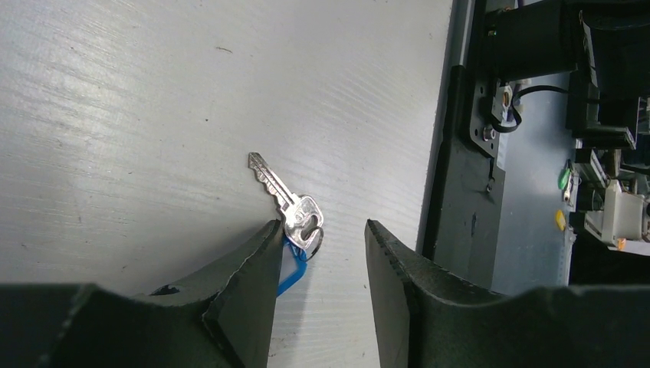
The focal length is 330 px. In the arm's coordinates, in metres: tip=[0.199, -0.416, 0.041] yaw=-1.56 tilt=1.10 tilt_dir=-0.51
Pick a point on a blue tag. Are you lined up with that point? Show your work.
Blue tag: pixel (294, 257)
Going straight down, the gripper lands at: (303, 225)
Offset right in the image ≈ -0.004 m
Offset up in the image ≈ -0.015 m
Image right, in the arm's axes = (cos(yaw), sin(yaw)) = (cos(-1.56), sin(-1.56)) = (0.011, -1.000)
Image up, in the arm's axes = (-sin(yaw), cos(yaw)) = (1.000, 0.011)
Move = offset right × image right + offset up × image up = -0.004 × (0.011, -1.000) + (-0.015) × (1.000, 0.011) = (-0.015, 0.004) m
New position = tip + move = (0.199, -0.416) + (-0.015, 0.004) = (0.184, -0.412) m
Distance to move = √((-0.015)² + 0.004²) = 0.016 m
Lined up (within 0.02 m)? 0.016 < 0.02, so yes
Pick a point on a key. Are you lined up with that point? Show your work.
Key: pixel (299, 210)
Going straight down, the gripper lands at: (303, 225)
Offset right in the image ≈ -0.003 m
Offset up in the image ≈ 0.008 m
Image right, in the arm's axes = (cos(yaw), sin(yaw)) = (cos(-1.56), sin(-1.56)) = (0.011, -1.000)
Image up, in the arm's axes = (-sin(yaw), cos(yaw)) = (1.000, 0.011)
Move = offset right × image right + offset up × image up = -0.003 × (0.011, -1.000) + 0.008 × (1.000, 0.011) = (0.008, 0.003) m
New position = tip + move = (0.199, -0.416) + (0.008, 0.003) = (0.207, -0.413) m
Distance to move = √(0.008² + 0.003²) = 0.009 m
Lined up (within 0.02 m)? 0.009 < 0.02, so yes
